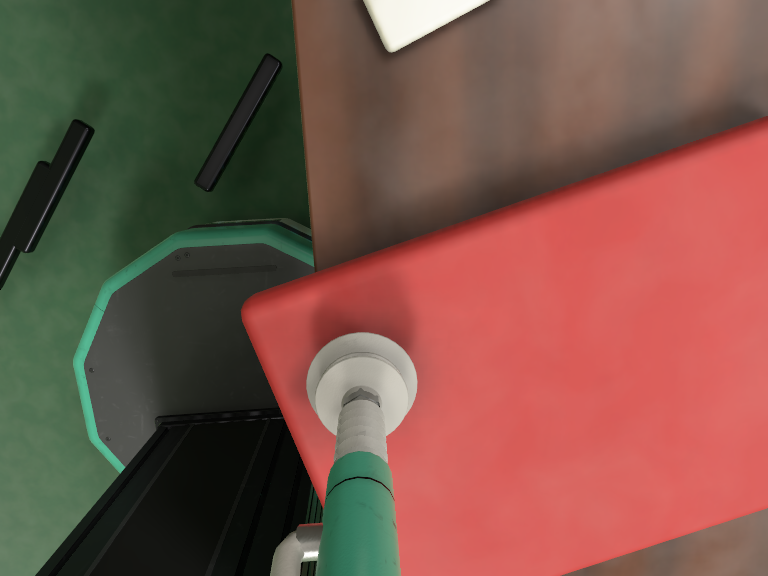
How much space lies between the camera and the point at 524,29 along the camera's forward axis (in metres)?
0.197

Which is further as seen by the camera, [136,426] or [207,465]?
[136,426]

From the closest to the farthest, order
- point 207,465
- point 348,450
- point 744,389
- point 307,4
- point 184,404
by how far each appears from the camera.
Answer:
point 348,450, point 307,4, point 744,389, point 207,465, point 184,404

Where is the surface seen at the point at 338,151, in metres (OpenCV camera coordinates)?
(-0.020, -0.060, 0.204)

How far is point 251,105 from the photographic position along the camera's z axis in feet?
2.677

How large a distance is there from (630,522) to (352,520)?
193 millimetres

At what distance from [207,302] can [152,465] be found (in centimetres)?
25.0

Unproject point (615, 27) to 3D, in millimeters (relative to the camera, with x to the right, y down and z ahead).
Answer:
(100, -112, 198)

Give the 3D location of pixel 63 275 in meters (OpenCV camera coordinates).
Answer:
(-0.675, -0.026, 0.967)

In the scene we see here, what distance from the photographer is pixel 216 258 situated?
728 millimetres

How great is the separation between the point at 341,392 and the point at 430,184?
0.101 meters

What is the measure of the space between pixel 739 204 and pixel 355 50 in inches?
6.92

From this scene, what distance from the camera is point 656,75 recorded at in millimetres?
203

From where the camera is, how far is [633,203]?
0.193m

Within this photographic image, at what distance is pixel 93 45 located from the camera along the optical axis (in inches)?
34.51

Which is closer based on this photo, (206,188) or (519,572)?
(519,572)

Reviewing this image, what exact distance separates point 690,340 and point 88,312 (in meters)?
1.098

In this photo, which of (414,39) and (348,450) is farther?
(414,39)

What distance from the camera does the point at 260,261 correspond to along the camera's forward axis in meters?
0.733

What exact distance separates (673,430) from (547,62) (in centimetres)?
17.9

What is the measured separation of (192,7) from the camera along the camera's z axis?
0.871 m

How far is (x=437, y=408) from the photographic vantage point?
0.209 metres

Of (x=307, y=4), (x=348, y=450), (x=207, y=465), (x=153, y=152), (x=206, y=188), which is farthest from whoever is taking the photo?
(x=153, y=152)
